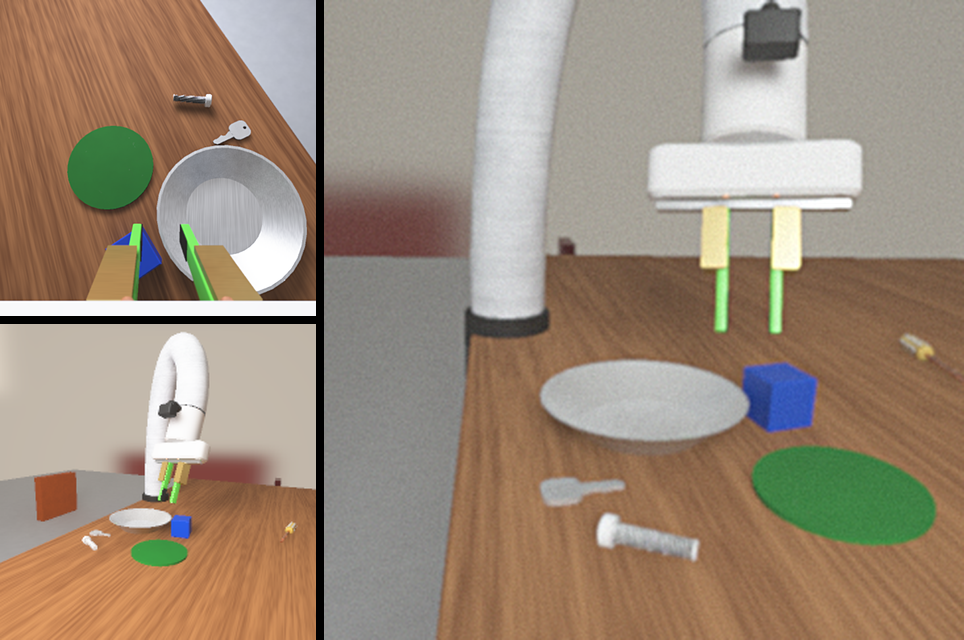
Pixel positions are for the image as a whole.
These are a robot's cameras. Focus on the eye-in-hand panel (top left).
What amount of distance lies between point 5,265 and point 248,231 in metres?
0.264

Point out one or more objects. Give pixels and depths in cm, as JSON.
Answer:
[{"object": "bolt", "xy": [195, 99], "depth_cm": 27.2}, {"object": "plate", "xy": [235, 212], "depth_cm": 23.5}, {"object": "coaster", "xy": [110, 167], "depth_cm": 25.4}, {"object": "key", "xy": [235, 132], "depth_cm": 26.5}]

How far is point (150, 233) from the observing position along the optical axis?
23.4 cm

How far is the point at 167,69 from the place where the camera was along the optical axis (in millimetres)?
301

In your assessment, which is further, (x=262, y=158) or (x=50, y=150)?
(x=50, y=150)

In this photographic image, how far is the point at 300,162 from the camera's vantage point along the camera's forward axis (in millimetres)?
255

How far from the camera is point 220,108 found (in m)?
0.279

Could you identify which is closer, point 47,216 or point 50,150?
point 47,216

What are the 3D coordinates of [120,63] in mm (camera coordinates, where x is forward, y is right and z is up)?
(306, -54, 136)

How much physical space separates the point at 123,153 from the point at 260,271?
186 millimetres

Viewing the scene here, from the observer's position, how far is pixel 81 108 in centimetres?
28.5

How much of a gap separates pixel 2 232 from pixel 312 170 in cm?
36.0

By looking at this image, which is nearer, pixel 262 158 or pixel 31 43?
pixel 262 158

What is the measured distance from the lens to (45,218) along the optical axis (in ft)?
0.792

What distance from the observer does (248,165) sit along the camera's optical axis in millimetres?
239

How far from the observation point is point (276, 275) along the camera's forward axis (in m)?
0.200

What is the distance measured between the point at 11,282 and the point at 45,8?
399 mm

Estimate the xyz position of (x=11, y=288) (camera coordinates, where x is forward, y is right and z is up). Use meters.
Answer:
(0.220, -0.154, -0.136)
